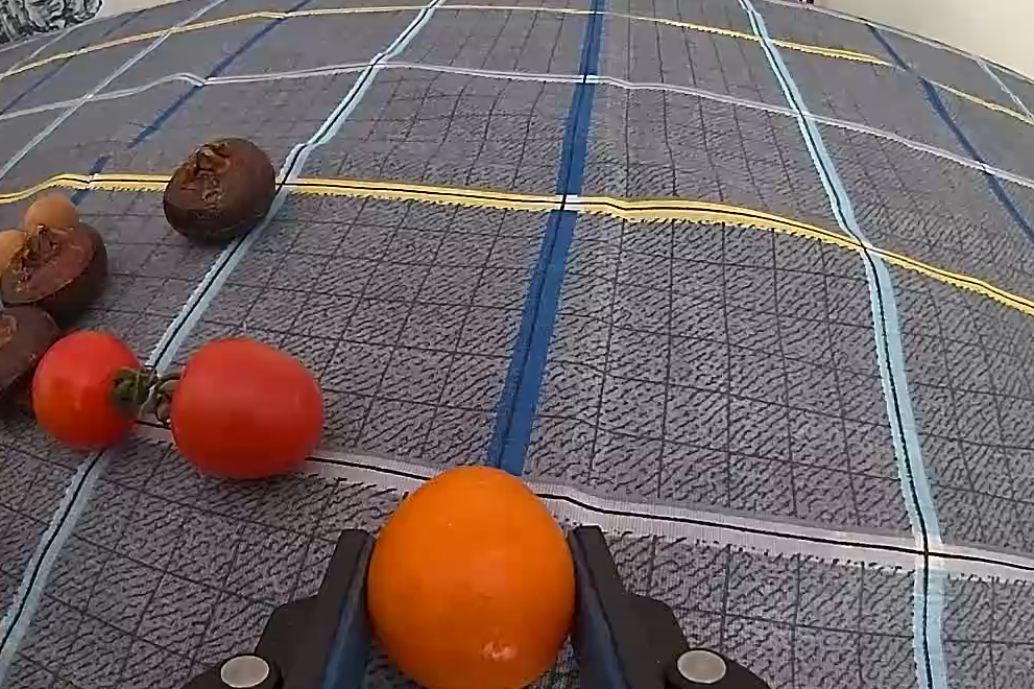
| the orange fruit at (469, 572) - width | 35 mm. |
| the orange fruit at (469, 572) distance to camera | 94 mm. |
